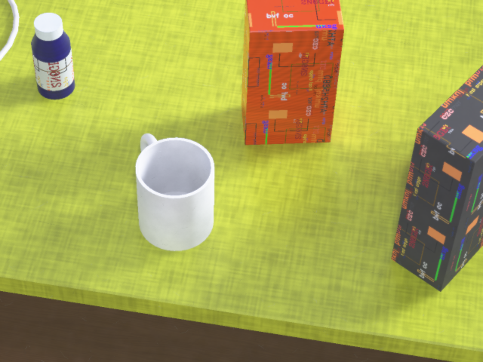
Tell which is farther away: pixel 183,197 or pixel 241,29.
pixel 241,29
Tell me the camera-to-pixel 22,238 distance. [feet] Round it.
4
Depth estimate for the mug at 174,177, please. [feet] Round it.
4
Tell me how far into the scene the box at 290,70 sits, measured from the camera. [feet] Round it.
4
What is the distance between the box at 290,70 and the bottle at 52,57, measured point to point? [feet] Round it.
1
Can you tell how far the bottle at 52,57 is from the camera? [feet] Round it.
4
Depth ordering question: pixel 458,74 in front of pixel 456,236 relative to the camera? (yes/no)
no
